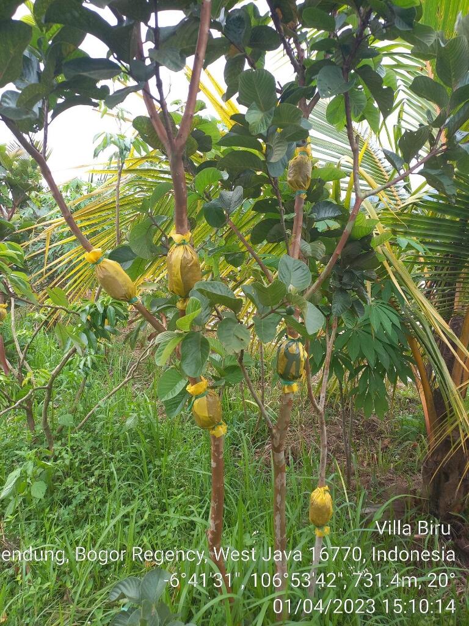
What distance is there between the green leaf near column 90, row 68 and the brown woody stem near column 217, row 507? 96.9 centimeters
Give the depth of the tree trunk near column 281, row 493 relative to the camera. 132.2 centimeters
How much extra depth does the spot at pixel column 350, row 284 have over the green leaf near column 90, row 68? 44.7 centimeters
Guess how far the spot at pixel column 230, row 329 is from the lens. 102.6 centimeters
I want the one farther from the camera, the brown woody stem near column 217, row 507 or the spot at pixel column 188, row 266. the brown woody stem near column 217, row 507
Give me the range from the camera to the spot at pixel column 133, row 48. 93.3 centimeters
